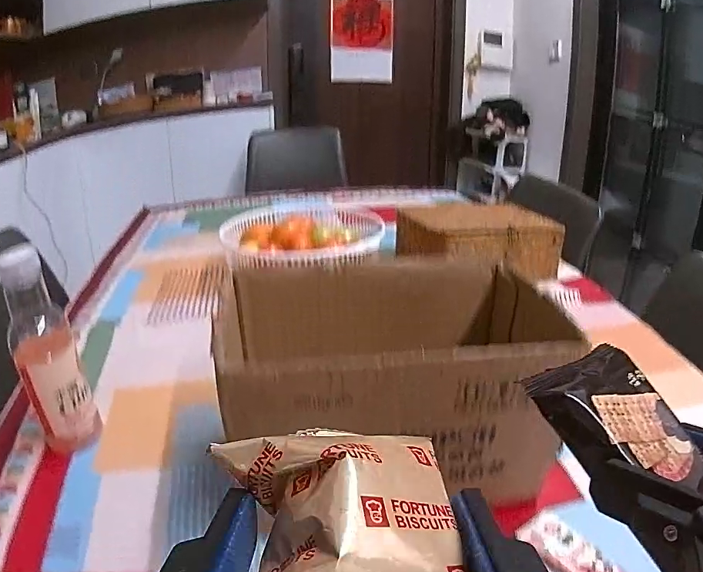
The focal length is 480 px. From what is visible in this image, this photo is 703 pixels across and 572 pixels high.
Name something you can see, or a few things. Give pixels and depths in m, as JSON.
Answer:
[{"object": "black cracker packet", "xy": [627, 424], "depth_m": 0.141}, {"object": "open cardboard box", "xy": [388, 363], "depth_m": 0.251}, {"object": "wicker case", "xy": [481, 233], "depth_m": 0.681}, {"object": "pink drink bottle", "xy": [48, 355], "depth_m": 0.345}]

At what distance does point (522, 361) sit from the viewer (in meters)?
0.26

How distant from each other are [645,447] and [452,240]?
1.796 feet

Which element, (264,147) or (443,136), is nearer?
(264,147)

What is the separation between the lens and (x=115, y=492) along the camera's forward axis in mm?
339

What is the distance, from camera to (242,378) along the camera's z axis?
0.24m

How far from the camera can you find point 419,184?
2.74 meters

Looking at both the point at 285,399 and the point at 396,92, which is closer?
the point at 285,399

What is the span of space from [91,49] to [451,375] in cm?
242.2

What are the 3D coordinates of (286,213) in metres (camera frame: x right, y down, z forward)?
(-0.117, -0.134, 0.859)

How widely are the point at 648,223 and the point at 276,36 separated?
72.64 inches

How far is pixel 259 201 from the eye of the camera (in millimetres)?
1225

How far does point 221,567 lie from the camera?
0.250 ft

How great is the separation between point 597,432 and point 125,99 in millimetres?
2257

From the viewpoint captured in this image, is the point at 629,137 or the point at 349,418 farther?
the point at 629,137

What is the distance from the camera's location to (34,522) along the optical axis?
0.30 m

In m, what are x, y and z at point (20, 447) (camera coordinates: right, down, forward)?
(-0.340, 0.146, 0.376)

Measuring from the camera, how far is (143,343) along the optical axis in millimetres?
558
